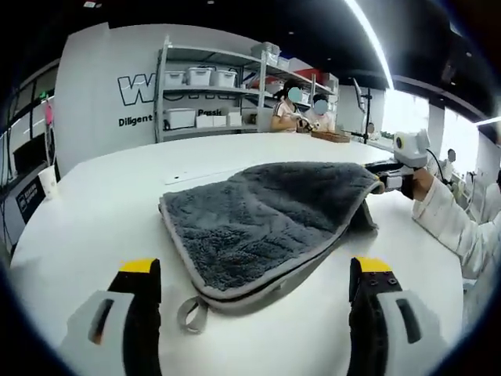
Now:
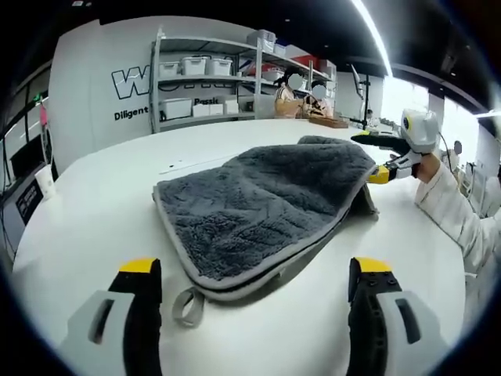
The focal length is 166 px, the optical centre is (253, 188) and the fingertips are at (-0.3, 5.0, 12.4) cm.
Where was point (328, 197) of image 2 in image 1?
[328, 215]
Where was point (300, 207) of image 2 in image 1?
[302, 224]
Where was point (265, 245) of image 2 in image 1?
[268, 259]
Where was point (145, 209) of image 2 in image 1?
[150, 218]
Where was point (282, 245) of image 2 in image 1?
[284, 259]
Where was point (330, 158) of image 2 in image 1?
[331, 177]
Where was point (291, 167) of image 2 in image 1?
[294, 184]
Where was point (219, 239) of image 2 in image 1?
[224, 252]
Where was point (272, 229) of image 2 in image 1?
[275, 244]
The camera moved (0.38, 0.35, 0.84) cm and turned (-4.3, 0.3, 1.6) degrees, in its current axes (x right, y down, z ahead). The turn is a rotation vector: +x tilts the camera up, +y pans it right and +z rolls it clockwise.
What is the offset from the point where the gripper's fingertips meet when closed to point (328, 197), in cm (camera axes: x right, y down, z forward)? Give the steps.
Same point in image 1: (328, 215)
Lens distortion: small
Corrected for the turn = (328, 215) rotated by (4.3, -0.3, -1.6) degrees = (327, 200)
Shift in y = 200 - 197 = 3 px, too small to triangulate
Depth by eye ~ 17.8 cm
Right of the camera ~ 8.7 cm
Down from the camera ~ 1.1 cm
From the fingertips = (right, down, depth) - fingertips = (8.7, 1.1, 17.8) - (-0.3, 5.0, 12.4) = (9.0, -3.9, 5.4) cm
Between the fingers? no
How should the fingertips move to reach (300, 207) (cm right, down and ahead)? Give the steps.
Same point in image 1: (302, 224)
Lens distortion: small
Corrected for the turn = (302, 224) rotated by (4.3, -0.3, -1.6) degrees = (301, 210)
Shift in y = 210 - 207 = 3 px, too small to triangulate
Depth by eye ~ 17.9 cm
Right of the camera ~ 5.3 cm
Down from the camera ~ 2.2 cm
From the fingertips = (right, down, depth) - fingertips = (5.3, 2.2, 17.9) - (-0.3, 5.0, 12.4) = (5.6, -2.8, 5.5) cm
Between the fingers? no
